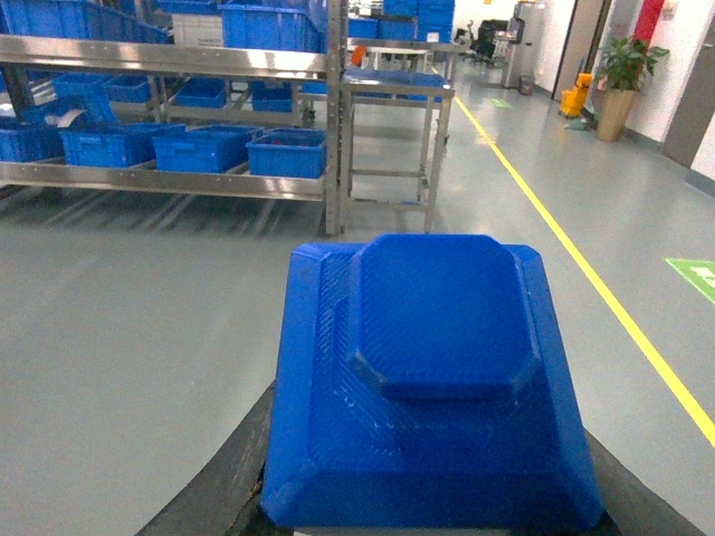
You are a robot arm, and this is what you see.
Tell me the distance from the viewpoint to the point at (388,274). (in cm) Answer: 6.6cm.
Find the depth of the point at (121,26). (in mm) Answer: 2099mm.
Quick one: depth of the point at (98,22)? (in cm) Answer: 192.5cm.
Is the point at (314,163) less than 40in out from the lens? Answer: Nope.
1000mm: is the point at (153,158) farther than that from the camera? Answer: Yep.
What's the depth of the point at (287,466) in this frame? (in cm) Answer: 6.0cm.
